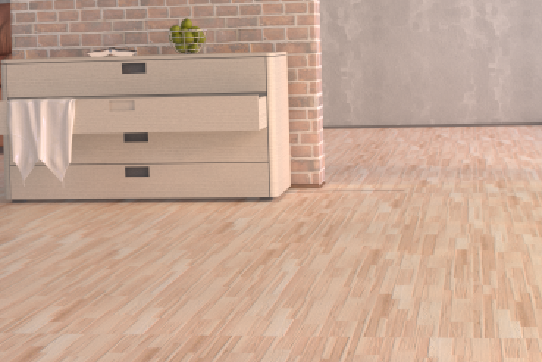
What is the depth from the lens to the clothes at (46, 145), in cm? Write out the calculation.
Opposite edges: (25, 99), (25, 183)
True span across the view ≈ 34.4 cm
Span in the image = 183 - 99 = 84 px
Focal length ≈ 1300 px
Depth = focal length * true span / span in the image = 1300 * 34.4 / 84 = 532.4 cm
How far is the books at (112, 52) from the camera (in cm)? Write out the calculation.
Opposite edges: (88, 52), (136, 51)
True span across the view ≈ 21.2 cm
Span in the image = sqrt((136 - 88)^2 + (52 - 51)^2) = 48 px
Depth = focal length * true span / span in the image = 1300 * 21.2 / 48 = 574.2 cm
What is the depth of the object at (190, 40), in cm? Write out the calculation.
Opposite edges: (168, 33), (207, 33)
True span across the view ≈ 16.6 cm
Span in the image = 207 - 168 = 39 px
Depth = focal length * true span / span in the image = 1300 * 16.6 / 39 = 553.3 cm
